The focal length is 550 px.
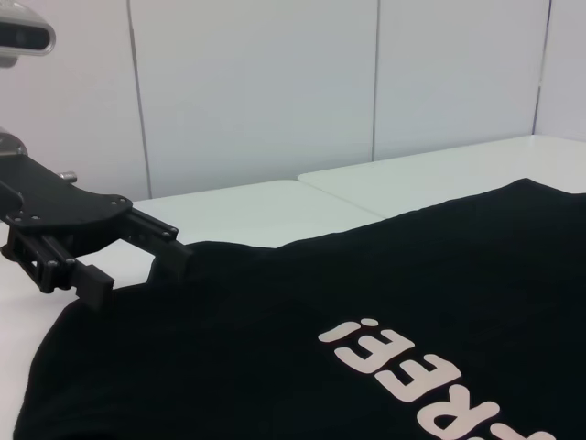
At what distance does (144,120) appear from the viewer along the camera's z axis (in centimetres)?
81.2

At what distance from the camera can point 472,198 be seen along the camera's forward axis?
75.2 centimetres

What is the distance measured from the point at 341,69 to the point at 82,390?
0.695 m

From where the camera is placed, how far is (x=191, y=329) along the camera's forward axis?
430mm

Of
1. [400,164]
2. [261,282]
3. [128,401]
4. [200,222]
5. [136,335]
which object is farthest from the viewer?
[400,164]

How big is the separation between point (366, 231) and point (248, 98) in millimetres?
345

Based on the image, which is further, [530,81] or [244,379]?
[530,81]

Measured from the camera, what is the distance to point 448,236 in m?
0.620

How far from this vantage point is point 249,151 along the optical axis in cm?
89.6

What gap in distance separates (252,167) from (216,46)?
19.5 cm

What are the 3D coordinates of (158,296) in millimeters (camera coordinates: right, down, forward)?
(-120, 64, 477)

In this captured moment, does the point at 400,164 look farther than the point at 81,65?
Yes

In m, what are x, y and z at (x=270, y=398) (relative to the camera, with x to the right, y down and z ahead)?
(-0.018, 0.112, 0.353)

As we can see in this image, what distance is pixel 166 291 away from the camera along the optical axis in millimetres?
486

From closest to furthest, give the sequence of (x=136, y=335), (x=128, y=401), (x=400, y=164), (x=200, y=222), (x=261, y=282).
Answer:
1. (x=128, y=401)
2. (x=136, y=335)
3. (x=261, y=282)
4. (x=200, y=222)
5. (x=400, y=164)

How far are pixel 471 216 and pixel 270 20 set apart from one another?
0.422 m

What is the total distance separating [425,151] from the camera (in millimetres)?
1046

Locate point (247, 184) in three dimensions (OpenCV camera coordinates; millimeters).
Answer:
(-84, -60, 911)

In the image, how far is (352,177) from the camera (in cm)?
87.9

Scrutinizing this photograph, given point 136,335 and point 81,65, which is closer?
point 136,335

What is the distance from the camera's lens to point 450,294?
48.4 centimetres

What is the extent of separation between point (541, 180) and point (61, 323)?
2.270ft

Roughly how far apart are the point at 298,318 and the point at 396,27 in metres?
0.655
